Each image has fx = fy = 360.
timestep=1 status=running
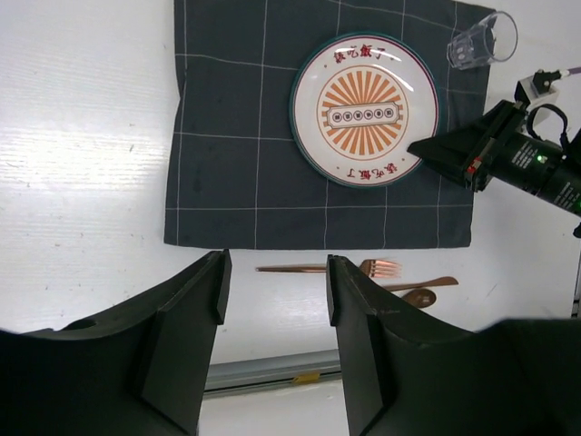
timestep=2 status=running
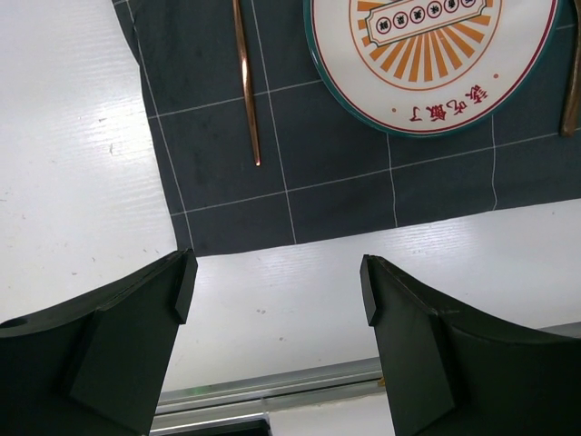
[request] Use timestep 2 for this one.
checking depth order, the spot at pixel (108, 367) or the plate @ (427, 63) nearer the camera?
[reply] The spot at pixel (108, 367)
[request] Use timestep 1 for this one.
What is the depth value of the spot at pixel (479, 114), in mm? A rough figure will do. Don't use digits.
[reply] Five hundred fifty-five millimetres
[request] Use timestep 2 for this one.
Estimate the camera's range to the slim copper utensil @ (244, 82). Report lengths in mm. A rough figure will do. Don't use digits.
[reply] Two hundred ninety-eight millimetres
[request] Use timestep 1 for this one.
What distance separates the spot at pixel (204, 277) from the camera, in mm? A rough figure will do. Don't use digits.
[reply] One hundred twenty millimetres
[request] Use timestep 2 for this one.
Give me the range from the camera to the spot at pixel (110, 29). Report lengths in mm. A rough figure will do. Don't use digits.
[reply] Two hundred eighty-five millimetres
